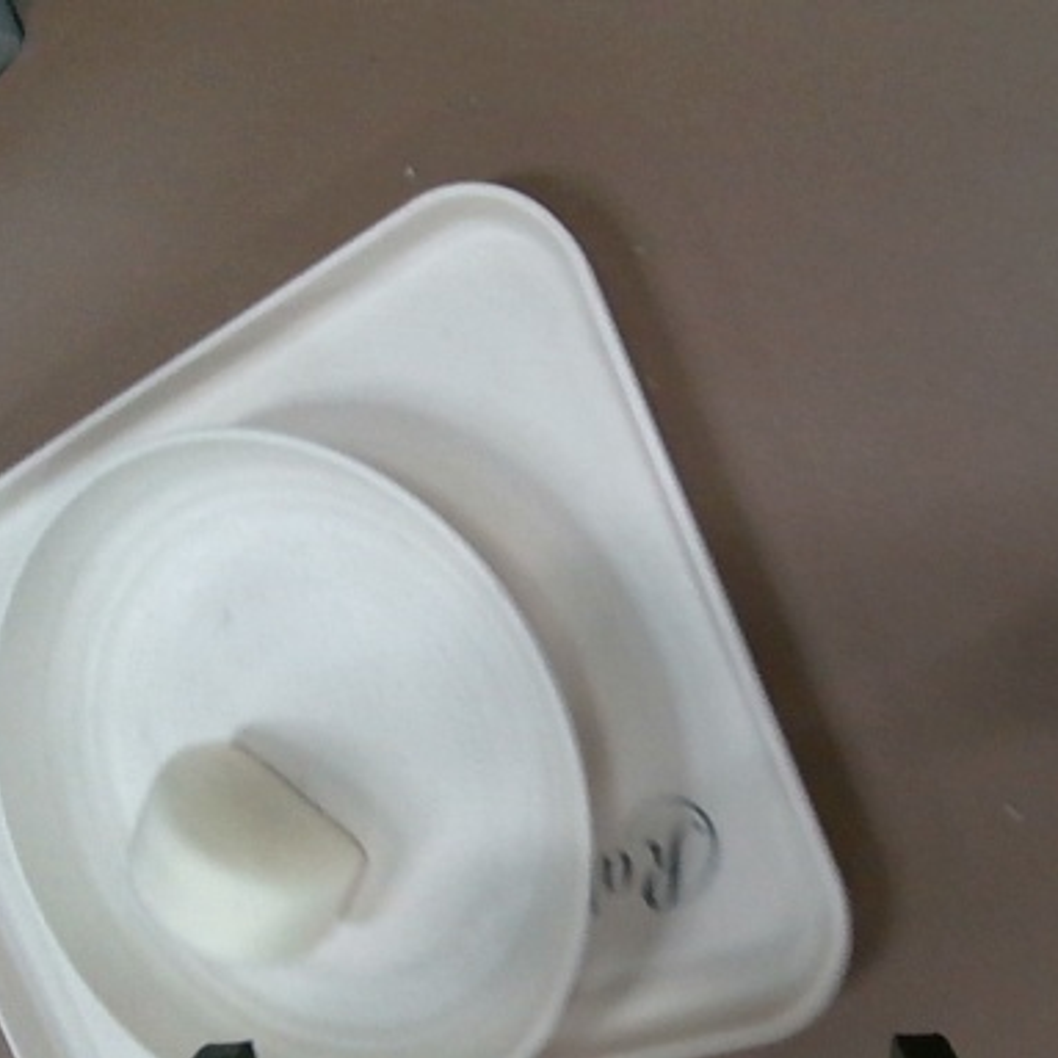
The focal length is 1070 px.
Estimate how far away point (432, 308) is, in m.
0.269
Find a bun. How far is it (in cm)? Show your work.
Location: (249, 849)
Edges: (150, 790), (323, 932)
Size in the image = √((323 − 150)² + (932 − 790)²) = 224 px
Physical size ≈ 6.6 cm
Distance = focal length × physical size / size in the image = 1070 × 6.6 / 224 = 31.5 cm
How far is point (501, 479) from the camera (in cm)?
27.2
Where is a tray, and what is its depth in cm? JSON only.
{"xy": [448, 308], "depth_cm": 26.7}
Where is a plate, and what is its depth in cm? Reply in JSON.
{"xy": [114, 609], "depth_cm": 32.8}
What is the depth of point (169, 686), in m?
0.327
